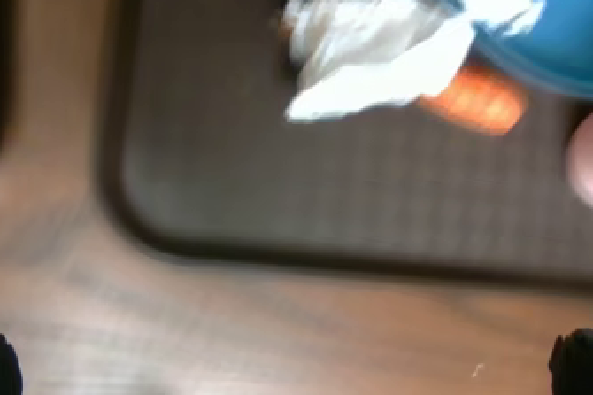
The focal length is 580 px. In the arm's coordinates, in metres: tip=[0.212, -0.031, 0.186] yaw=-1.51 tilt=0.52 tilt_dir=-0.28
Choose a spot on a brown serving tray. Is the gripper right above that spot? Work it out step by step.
Brown serving tray: at (381, 192)
Spot straight below the gripper: (205, 237)
Gap right in the picture ≈ 0.091 m
Gap up in the picture ≈ 0.024 m
Picture right, in the arm's axes = (cos(yaw), sin(yaw)) = (cos(-1.51), sin(-1.51)) = (0.061, -0.998)
Picture up, in the arm's axes = (-sin(yaw), cos(yaw)) = (0.998, 0.061)
Move = gap right × picture right + gap up × picture up = 0.091 × (0.061, -0.998) + 0.024 × (0.998, 0.061) = (0.030, -0.089) m
Target = tip + move = (0.212, -0.031) + (0.030, -0.089) = (0.242, -0.120) m
Distance to move = √(0.030² + (-0.089)²) = 0.094 m
Lined up (within 0.02 m)? 0.094 ≥ 0.02, so no
